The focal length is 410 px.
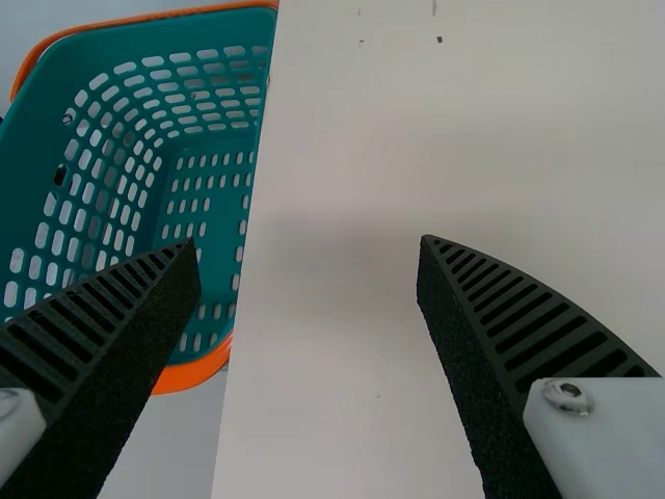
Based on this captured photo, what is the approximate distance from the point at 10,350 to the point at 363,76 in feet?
0.893

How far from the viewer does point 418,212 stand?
24.5 cm

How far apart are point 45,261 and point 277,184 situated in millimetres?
277

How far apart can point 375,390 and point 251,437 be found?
6.9cm

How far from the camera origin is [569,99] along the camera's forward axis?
26.0 centimetres

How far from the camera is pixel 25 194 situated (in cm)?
37.7

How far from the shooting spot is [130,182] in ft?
1.670

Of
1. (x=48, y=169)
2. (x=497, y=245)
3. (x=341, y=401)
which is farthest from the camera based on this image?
(x=48, y=169)

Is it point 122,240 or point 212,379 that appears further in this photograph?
point 122,240

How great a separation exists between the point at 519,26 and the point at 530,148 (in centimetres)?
10.5

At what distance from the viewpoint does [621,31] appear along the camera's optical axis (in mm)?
274

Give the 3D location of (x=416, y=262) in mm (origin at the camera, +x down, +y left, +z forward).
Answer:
(11, -48, 234)

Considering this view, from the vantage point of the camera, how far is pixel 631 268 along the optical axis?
0.215 metres

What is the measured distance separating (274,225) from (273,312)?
0.184 ft

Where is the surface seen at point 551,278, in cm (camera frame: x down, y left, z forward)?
(1.9, -11.9, 21.9)

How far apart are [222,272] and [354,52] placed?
307 mm

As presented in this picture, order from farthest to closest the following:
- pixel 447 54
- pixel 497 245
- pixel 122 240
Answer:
1. pixel 122 240
2. pixel 447 54
3. pixel 497 245

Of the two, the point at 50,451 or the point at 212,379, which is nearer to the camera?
the point at 50,451

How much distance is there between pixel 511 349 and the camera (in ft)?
0.261

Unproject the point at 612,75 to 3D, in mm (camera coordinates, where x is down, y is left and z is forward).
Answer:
(-110, -183, 262)

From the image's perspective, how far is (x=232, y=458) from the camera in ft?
0.677

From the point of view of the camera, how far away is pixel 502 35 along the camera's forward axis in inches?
11.36

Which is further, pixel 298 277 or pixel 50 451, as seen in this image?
pixel 298 277
